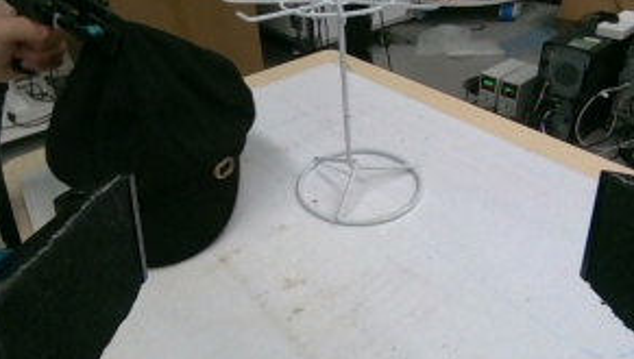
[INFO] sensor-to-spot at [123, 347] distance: 37.5 centimeters.
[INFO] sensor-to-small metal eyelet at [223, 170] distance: 47.9 centimeters.
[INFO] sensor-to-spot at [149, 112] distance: 43.4 centimeters.
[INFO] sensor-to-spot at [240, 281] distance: 42.5 centimeters.
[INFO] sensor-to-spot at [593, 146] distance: 172.1 centimeters.
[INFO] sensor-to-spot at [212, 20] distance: 218.5 centimeters.
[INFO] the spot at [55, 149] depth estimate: 45.3 centimeters.
